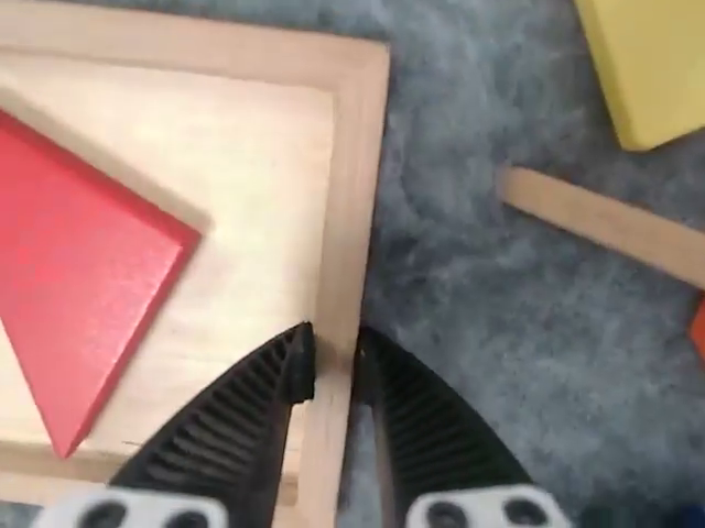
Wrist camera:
Estimate depth: point x=404, y=330. Round it. Spell it out. Twelve centimetres.
For this photo, is point x=671, y=504 or point x=405, y=457 closer to the camera? Point x=405, y=457.
How much larger is the depth of point x=438, y=54 than that of point x=234, y=449? Round it. Spell it out. Two centimetres.
Tell me the distance from the viewpoint to point x=532, y=356. Round it. Spell it out. Twelve centimetres.
